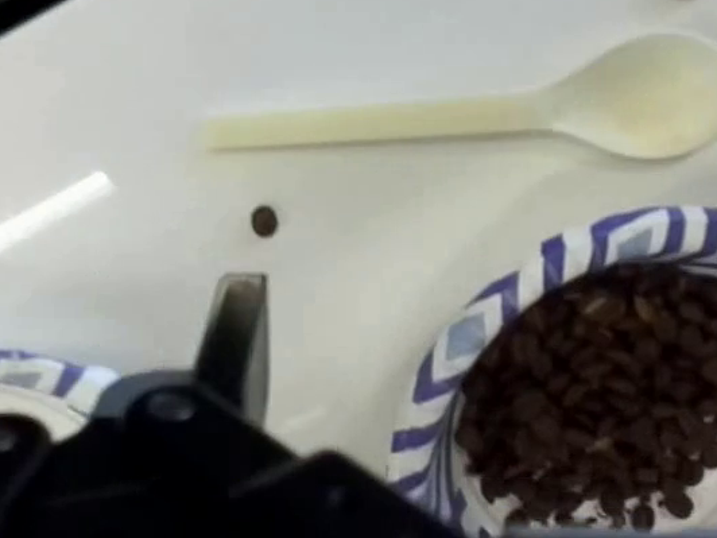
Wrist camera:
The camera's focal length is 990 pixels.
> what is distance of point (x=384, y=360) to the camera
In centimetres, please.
29.2 centimetres or so.
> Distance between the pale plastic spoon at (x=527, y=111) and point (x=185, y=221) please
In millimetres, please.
That's roughly 98 millimetres.
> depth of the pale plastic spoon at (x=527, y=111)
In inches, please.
10.5 inches from the camera.
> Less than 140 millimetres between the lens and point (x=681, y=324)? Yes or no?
No
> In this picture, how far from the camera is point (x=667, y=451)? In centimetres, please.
I'd say 30.8 centimetres.
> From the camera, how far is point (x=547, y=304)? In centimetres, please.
Point (x=547, y=304) sits about 28.2 centimetres away.
